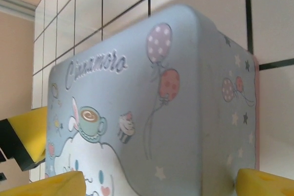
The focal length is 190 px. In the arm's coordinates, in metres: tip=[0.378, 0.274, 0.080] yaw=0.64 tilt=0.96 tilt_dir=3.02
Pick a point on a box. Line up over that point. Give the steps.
Box: pixel (160, 116)
Going straight down, the gripper lands at: (160, 179)
Error right in the image ≈ 0.013 m
Error up in the image ≈ 0.029 m
Image right, in the arm's axes = (cos(yaw), sin(yaw)) = (cos(0.64), sin(0.64)) = (0.802, 0.597)
Image up, in the arm's axes = (-sin(yaw), cos(yaw)) = (-0.597, 0.802)
Move = error right · image right + error up · image up = 0.013 · (0.802, 0.597) + 0.029 · (-0.597, 0.802) = (-0.007, 0.031) m
Target = tip + move = (0.378, 0.274) + (-0.007, 0.031) = (0.371, 0.305) m
Length of the move = √((-0.007)² + 0.031²) = 0.032 m
Lined up already (within 0.02 m)? 0.032 ≥ 0.02, so no
